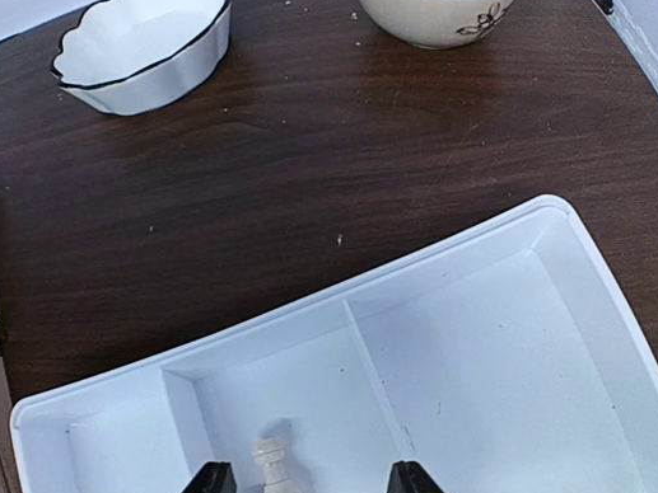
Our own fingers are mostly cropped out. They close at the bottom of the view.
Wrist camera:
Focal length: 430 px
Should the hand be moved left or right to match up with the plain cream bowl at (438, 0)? right
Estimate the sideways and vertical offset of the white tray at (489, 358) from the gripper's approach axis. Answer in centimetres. right: 8.1, down: 2.7
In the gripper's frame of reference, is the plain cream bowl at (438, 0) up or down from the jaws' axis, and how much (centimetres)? up: 13.5
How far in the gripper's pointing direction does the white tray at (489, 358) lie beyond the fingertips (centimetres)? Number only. 8.2
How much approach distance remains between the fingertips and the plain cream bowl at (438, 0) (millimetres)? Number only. 178
